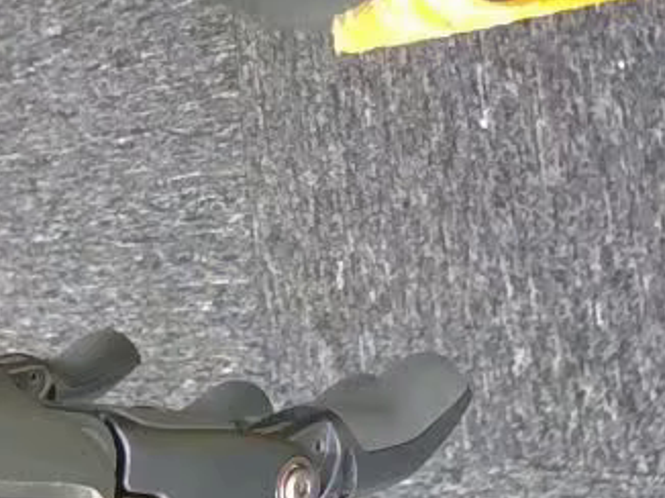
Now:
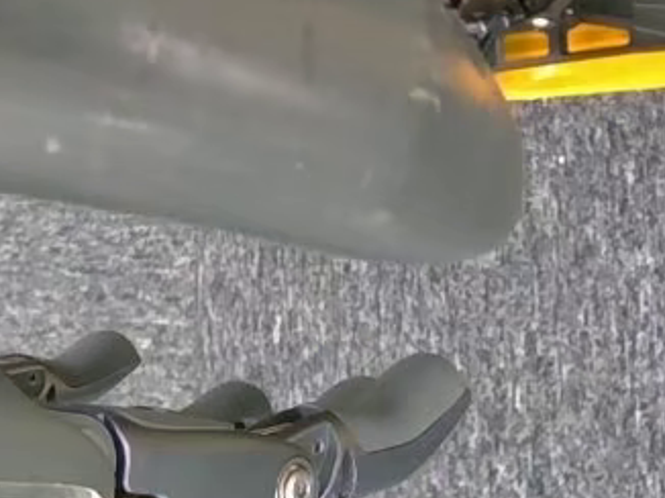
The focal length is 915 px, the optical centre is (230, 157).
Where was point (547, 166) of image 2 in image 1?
[607, 73]
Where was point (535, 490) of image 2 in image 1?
[627, 408]
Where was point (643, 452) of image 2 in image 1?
out of view
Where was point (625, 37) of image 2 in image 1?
out of view
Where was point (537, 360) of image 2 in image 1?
[616, 273]
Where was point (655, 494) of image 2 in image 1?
out of view
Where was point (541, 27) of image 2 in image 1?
out of view
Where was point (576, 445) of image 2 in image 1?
out of view
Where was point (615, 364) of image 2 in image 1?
out of view
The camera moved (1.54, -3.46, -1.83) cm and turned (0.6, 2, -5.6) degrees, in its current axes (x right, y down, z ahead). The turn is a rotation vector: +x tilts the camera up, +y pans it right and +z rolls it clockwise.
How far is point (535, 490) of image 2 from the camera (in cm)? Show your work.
Match in image 1: (627, 408)
Lens distortion: small
Corrected for the turn = (627, 408) rotated by (-0.6, -2, 5.6) degrees = (564, 450)
Shift in y = 450 - 490 = -40 px
Pixels from centre = 450 - 157 = 293 px
Depth = (focal length * move down - pixels from centre * move ahead) / shift = (915 * (-3.46) - 293 * (-1.83)) / (-40) = (-3165.9 - (-536.19)) / (-40) = -2629.71 / (-40) = 65.7 cm
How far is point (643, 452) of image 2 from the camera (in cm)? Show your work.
Match in image 1: out of view, so can't triangulate
Depth by eye ≈ 62.1 cm
